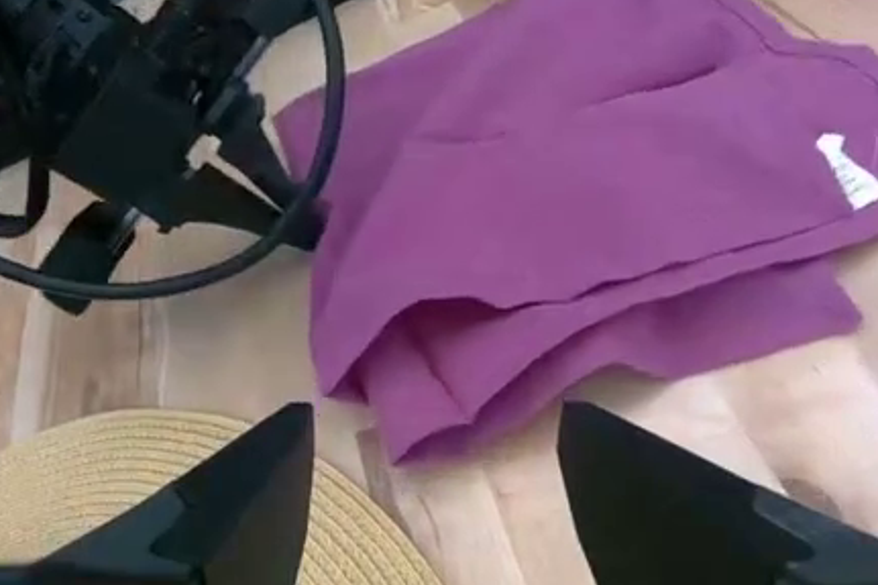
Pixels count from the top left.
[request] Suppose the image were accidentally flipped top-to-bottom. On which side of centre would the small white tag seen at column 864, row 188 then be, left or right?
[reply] Right.
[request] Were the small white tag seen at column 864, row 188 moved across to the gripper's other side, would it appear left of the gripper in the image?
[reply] Yes.
